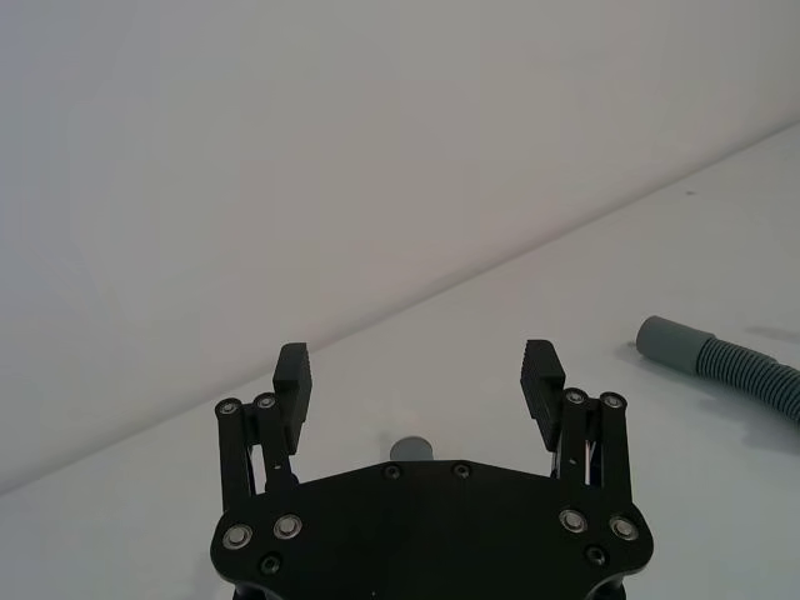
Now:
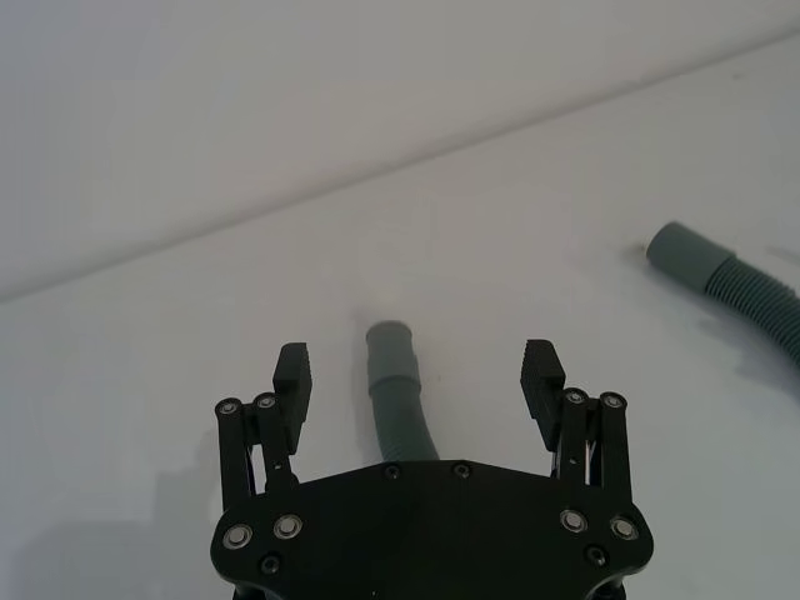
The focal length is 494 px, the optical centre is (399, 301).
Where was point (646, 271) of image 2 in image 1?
[641, 365]
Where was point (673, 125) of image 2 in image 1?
[639, 240]
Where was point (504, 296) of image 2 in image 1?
[513, 403]
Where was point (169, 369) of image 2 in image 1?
[210, 508]
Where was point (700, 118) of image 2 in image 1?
[662, 231]
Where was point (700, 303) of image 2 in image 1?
[697, 384]
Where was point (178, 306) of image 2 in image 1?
[216, 450]
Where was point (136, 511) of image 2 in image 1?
out of view
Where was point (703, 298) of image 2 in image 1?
[698, 379]
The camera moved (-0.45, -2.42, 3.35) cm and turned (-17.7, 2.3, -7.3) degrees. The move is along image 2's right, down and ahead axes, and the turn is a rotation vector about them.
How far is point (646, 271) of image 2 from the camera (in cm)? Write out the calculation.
Same point in image 1: (641, 365)
Lens distortion: small
Without the rotation = (641, 365) rotated by (17.7, -2.3, 7.3) degrees = (616, 240)
Parallax in y = 240 − 271 = -31 px
Pixels from centre = 240 − 301 = -61 px
Depth = (focal length × move down − pixels from centre × move ahead) / parallax = (494 × (-2.42) − (-61) × 3.35) / (-31) = (-1195.48 − (-204.35)) / (-31) = -991.13 / (-31) = 32.0 cm
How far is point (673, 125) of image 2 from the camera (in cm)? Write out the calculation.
Same point in image 1: (639, 240)
Lens distortion: small
Without the rotation = (639, 240) rotated by (17.7, -2.3, 7.3) degrees = (649, 110)
Parallax in x = 649 − 673 = -24 px
Pixels from centre = 649 − 399 = 250 px
Depth = (focal length × move right − pixels from centre × move ahead) / parallax = (494 × (-0.45) − 250 × 3.35) / (-24) = (-222.3 − 837.5) / (-24) = -1059.8 / (-24) = 44.2 cm
